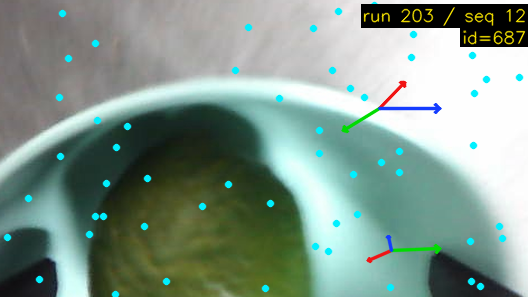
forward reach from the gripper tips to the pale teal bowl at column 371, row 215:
0.025 meters
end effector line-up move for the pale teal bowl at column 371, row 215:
0.035 meters right, 0.001 meters up
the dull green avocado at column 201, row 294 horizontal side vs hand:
Left
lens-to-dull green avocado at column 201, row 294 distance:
0.105 meters
